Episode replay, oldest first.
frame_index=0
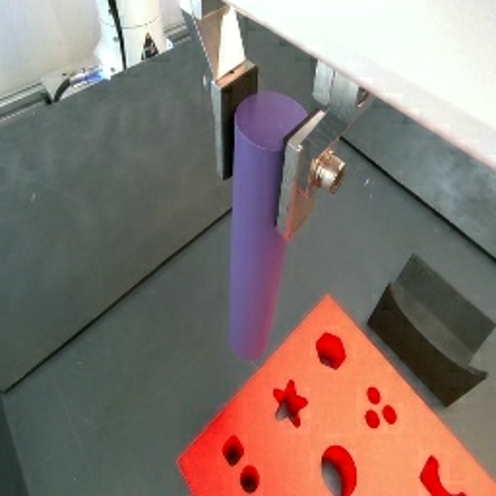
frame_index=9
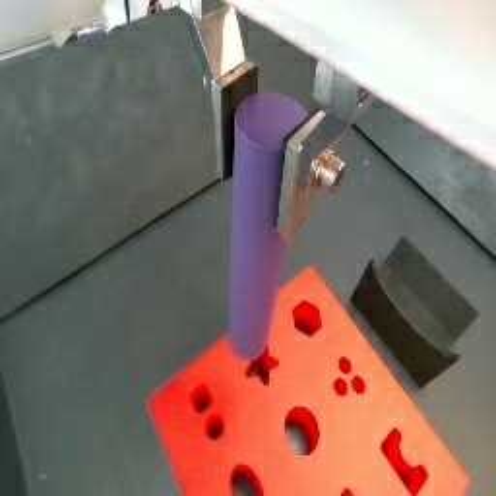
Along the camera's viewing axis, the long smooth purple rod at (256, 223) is 0.151 metres out.
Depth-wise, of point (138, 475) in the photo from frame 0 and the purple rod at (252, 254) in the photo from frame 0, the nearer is the purple rod at (252, 254) in the photo from frame 0.
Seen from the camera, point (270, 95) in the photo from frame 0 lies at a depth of 0.144 metres.
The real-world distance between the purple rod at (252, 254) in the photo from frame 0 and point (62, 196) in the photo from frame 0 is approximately 0.327 metres.
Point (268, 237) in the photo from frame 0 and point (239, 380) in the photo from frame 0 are 0.261 metres apart.
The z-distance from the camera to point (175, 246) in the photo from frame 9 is 0.455 metres.
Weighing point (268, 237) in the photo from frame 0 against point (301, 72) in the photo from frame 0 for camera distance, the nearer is point (268, 237) in the photo from frame 0.
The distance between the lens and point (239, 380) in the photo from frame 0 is 0.384 metres.
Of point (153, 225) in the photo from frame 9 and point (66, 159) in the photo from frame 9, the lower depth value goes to point (66, 159) in the photo from frame 9.
